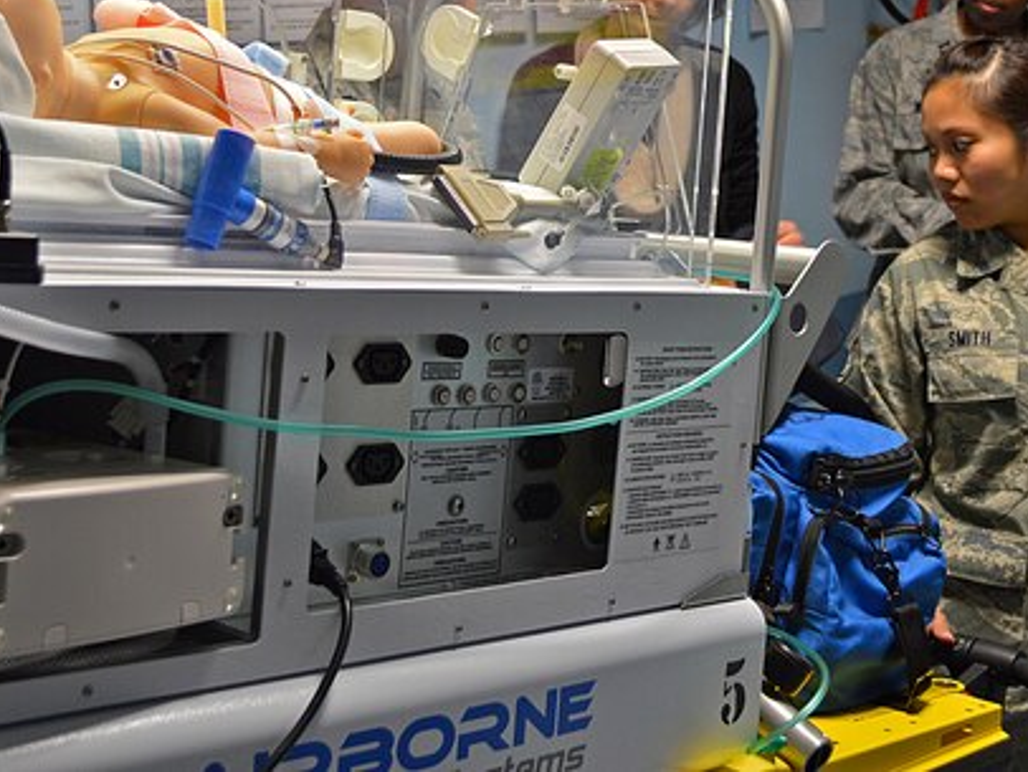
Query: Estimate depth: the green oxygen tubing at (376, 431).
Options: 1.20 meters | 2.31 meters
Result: 2.31 meters
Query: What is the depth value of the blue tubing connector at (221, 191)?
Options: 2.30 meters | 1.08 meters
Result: 2.30 meters
